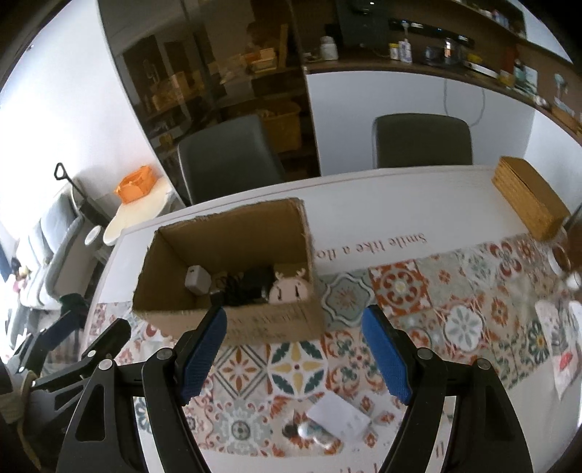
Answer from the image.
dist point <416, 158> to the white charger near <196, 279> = 62 centimetres
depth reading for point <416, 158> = 53 centimetres
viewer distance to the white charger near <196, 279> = 36 centimetres
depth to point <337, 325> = 32 centimetres
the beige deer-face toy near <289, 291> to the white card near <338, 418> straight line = 19 centimetres
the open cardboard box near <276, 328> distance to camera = 25 centimetres
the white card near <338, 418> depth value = 22 centimetres
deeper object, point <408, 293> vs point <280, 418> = Point <408, 293>
